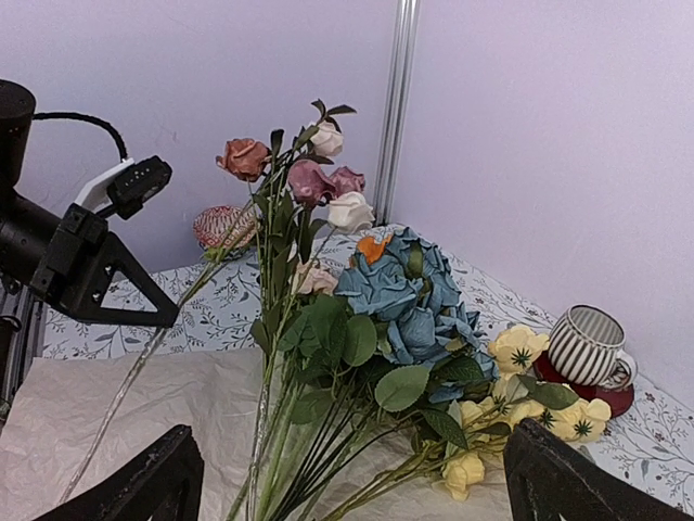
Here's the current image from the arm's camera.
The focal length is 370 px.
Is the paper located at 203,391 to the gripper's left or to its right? left
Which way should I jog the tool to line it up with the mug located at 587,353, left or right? right
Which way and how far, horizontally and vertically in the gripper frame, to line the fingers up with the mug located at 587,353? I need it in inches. right 10.8, down 6.4
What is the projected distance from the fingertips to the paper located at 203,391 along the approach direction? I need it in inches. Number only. 7.6
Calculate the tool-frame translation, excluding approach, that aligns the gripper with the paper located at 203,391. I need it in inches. left 6.0, down 7.3
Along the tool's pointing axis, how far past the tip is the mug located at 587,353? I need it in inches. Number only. 8.4
